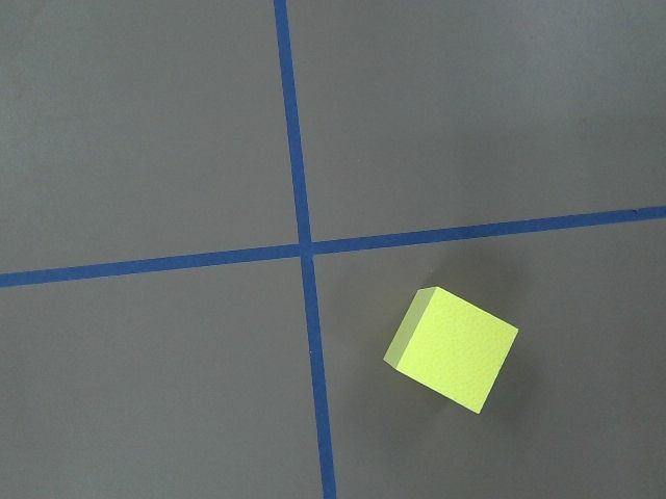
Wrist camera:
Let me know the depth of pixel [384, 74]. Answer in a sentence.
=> Measured from the camera, pixel [384, 74] is 38.8 cm away.
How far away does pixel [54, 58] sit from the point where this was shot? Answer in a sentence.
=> From the viewpoint of this photo, pixel [54, 58] is 37.9 cm away.
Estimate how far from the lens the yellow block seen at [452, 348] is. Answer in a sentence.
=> In this image, the depth of the yellow block seen at [452, 348] is roughly 31.1 cm.
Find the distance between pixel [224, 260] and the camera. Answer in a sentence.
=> Along the camera's viewing axis, pixel [224, 260] is 37.3 cm out.
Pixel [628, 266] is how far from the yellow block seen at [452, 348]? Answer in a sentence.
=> As the crow flies, the yellow block seen at [452, 348] to pixel [628, 266] is 18.1 cm.
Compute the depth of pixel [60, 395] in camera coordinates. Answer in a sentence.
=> The photo places pixel [60, 395] at a depth of 36.2 cm.
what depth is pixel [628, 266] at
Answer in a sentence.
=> From the viewpoint of this photo, pixel [628, 266] is 38.4 cm away.
